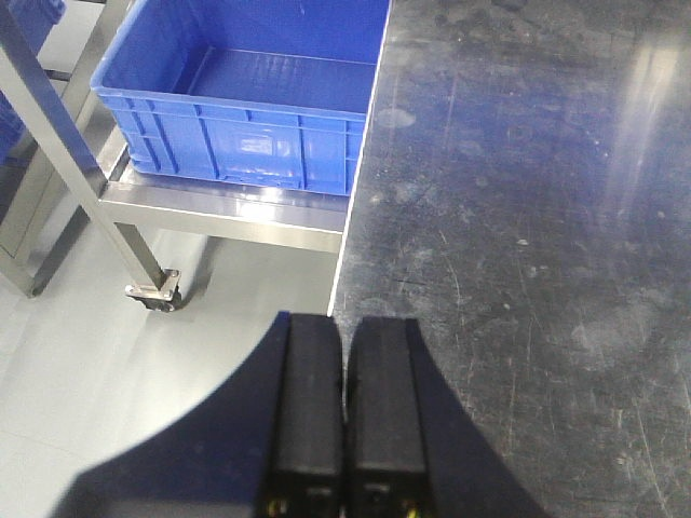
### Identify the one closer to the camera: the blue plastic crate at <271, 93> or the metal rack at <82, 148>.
the metal rack

